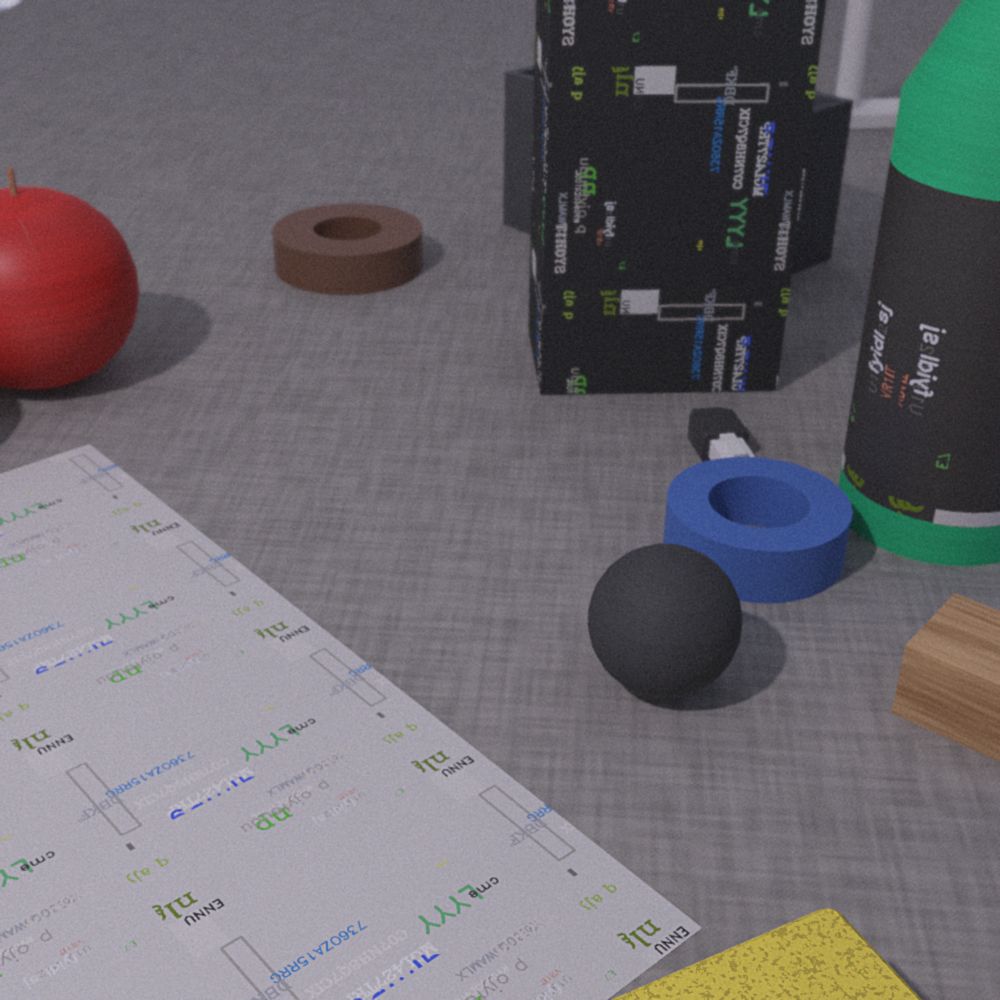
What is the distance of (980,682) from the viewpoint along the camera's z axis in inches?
14.04

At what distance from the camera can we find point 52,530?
454 mm

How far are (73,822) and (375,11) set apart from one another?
3.057 ft

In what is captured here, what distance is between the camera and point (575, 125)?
487mm

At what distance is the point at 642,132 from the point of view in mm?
490

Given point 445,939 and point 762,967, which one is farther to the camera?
point 445,939

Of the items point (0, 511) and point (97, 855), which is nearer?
point (97, 855)

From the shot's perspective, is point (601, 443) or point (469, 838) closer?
point (469, 838)

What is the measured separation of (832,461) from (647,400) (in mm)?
78

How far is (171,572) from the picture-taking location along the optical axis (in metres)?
0.433

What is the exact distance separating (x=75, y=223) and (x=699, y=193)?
22.9 cm

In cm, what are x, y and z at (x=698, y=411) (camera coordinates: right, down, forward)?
(7.3, -3.2, 50.6)

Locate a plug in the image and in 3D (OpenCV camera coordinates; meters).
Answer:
[717, 434], at (0.077, -0.023, 0.492)

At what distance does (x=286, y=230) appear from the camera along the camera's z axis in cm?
64.2

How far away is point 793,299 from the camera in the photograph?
62.7 cm

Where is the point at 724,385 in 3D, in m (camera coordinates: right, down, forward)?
(0.088, -0.045, 0.544)

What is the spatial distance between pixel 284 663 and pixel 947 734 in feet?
0.602

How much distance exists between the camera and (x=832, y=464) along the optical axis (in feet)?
1.632
